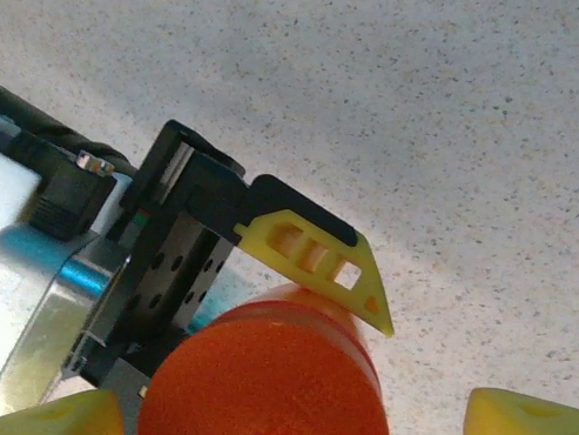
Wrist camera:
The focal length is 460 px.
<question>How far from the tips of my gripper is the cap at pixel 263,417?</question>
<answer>0.8 cm</answer>
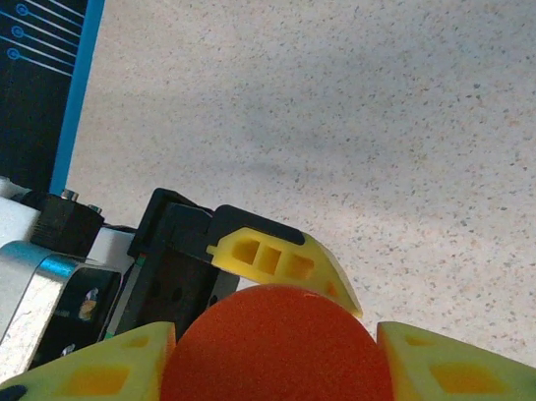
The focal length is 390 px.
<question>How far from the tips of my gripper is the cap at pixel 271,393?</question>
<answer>1.5 cm</answer>
